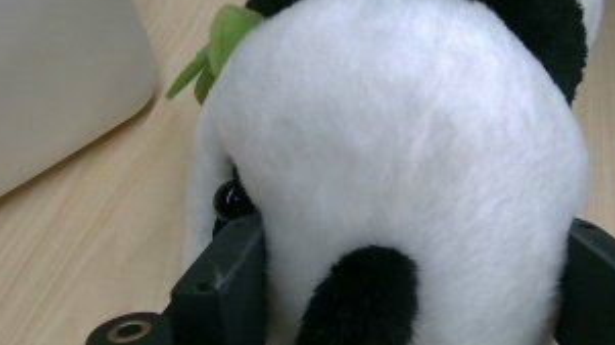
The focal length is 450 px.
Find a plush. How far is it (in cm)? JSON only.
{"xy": [387, 119], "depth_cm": 7.2}
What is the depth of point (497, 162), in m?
0.072
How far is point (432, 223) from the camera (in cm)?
6.9
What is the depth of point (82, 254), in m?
0.202
